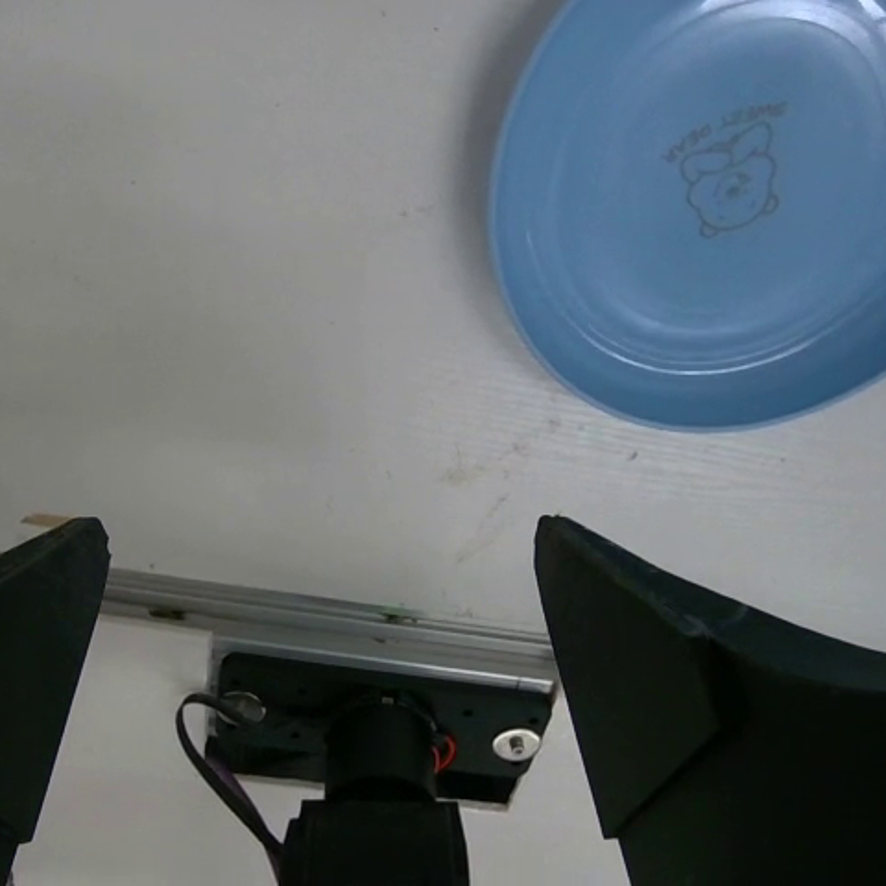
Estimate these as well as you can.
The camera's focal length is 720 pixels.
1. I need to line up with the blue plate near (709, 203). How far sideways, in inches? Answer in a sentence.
Compared with the fingertips, the blue plate near (709, 203) sits off to the side by 5.9 inches right.
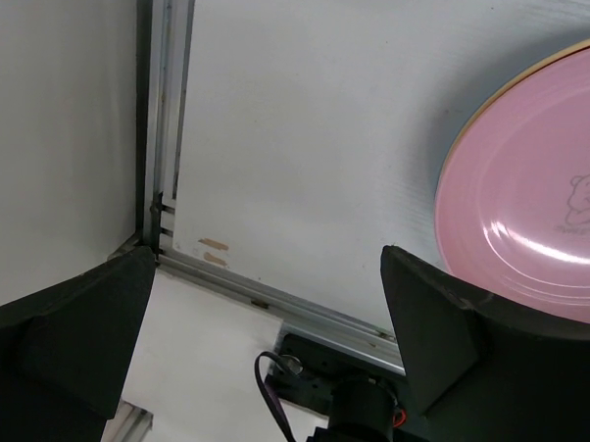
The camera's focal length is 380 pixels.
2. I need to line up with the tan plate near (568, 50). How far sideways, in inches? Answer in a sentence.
Compared with the fingertips, the tan plate near (568, 50) sits off to the side by 6.4 inches right.
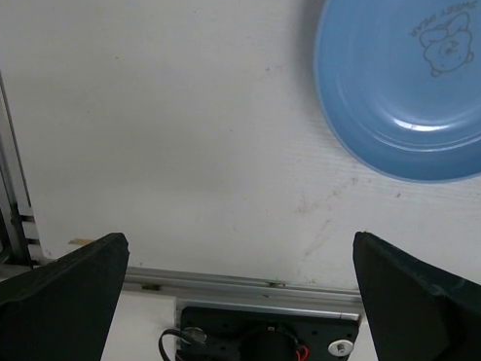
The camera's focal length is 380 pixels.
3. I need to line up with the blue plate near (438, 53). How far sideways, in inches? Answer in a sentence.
Compared with the fingertips, the blue plate near (438, 53) sits off to the side by 5.5 inches right.
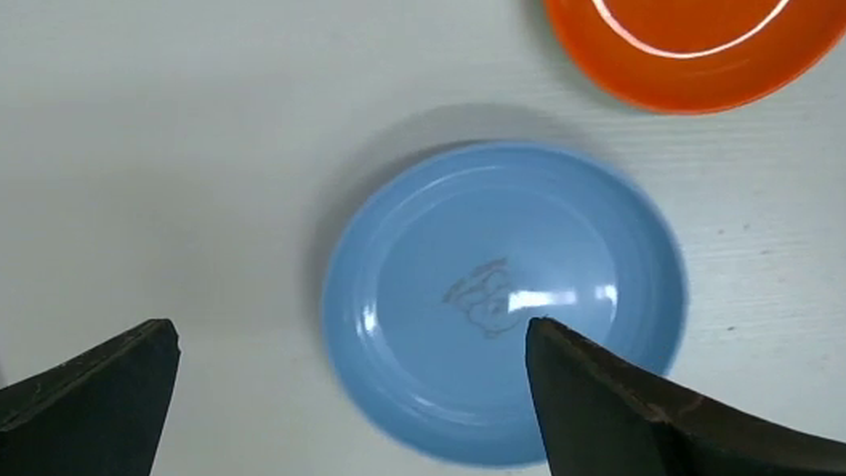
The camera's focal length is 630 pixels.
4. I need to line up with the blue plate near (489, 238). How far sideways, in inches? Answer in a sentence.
Compared with the fingertips, the blue plate near (489, 238) sits off to the side by 2.8 inches right.
